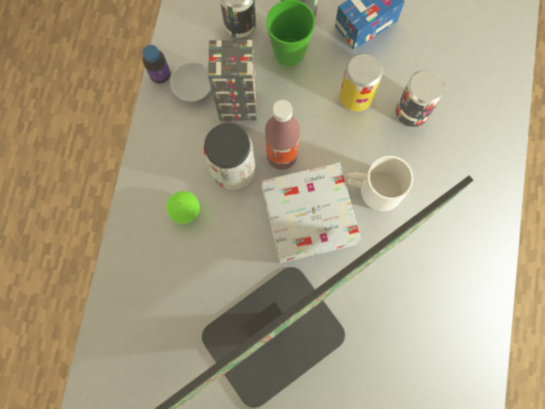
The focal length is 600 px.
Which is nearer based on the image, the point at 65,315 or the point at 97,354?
the point at 97,354

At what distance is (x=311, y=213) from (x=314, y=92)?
0.270 m

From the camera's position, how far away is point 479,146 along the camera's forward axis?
115.3cm

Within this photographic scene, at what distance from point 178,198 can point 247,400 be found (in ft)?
1.241

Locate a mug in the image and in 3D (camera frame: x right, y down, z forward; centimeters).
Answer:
(385, 181), at (21.5, -4.3, 113.4)

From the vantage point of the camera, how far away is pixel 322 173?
1.072 m

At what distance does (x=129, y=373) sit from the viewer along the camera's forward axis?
3.483 ft

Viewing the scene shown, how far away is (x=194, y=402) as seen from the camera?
104.9 centimetres

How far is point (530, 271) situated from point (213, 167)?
1337 mm

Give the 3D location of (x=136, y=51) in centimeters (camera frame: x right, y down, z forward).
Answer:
(-48.5, -54.6, 212.5)

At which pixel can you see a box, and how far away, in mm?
(310, 212), 1056 mm

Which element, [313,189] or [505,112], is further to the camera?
[505,112]

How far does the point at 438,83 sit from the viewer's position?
105.2 cm

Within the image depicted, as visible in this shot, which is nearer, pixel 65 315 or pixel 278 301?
pixel 278 301

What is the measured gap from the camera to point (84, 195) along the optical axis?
2.004 meters

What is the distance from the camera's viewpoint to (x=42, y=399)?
1854mm

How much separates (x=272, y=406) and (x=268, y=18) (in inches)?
27.58

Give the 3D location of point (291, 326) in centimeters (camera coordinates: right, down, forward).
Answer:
(3.4, 21.9, 106.8)

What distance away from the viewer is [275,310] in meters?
0.808
